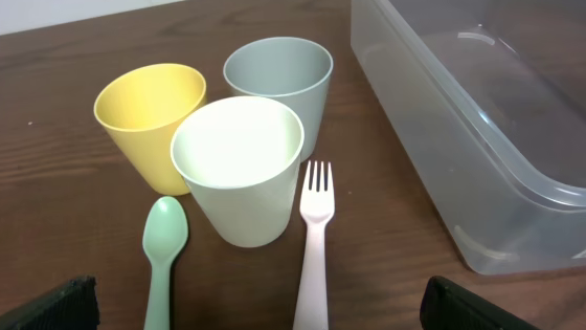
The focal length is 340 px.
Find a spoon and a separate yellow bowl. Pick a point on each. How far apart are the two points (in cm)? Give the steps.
Spoon: at (164, 235), depth ≈ 24.8 cm
Separate yellow bowl: at (145, 102), depth ≈ 27.0 cm
Difference across the image ≈ 10.4 cm
Depth difference = 27.0 - 24.8 = 2.2 cm
Distance = sqrt(difference across the image^2 + depth difference^2) = sqrt(10.4^2 + 2.2^2) = 10.6 cm
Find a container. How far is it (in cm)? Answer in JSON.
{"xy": [472, 49], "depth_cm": 37.1}
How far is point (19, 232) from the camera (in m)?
0.276
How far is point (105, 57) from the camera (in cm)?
45.2
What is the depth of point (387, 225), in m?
0.243
